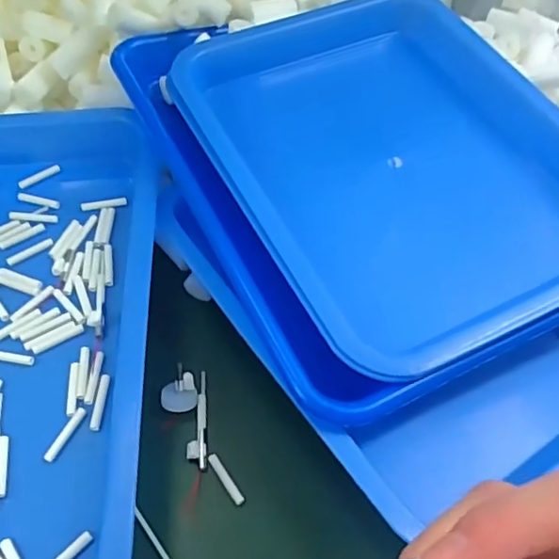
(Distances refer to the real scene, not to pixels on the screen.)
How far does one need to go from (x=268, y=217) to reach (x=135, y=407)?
0.128m

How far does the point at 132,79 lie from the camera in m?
0.398

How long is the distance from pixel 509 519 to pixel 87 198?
340mm

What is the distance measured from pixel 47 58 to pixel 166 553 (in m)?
0.370

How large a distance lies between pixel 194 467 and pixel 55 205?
0.672 ft

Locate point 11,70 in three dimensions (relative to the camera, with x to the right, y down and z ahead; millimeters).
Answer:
(-218, -171, 462)

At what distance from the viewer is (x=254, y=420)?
1.086 feet

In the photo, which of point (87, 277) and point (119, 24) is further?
point (119, 24)

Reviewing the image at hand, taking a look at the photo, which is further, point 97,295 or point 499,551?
point 97,295

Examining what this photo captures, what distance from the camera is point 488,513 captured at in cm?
13.3

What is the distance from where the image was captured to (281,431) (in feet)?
1.064

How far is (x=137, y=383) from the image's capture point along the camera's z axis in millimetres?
285

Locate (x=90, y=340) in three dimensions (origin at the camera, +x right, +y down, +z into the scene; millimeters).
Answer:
(-110, 35, 329)

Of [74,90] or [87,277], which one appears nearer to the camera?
[87,277]

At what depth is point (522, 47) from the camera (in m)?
0.462

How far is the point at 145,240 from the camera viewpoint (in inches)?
13.36

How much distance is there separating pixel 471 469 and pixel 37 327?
0.850ft

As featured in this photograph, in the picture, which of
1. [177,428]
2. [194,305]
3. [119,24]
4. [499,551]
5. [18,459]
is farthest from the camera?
[119,24]

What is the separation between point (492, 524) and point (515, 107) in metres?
0.341

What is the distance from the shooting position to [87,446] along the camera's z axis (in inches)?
11.63

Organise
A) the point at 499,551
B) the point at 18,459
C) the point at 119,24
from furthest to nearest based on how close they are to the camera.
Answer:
the point at 119,24 > the point at 18,459 > the point at 499,551

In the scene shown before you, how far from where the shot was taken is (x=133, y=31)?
16.75 inches

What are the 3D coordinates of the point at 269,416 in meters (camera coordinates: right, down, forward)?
(-0.006, 0.080, 0.332)
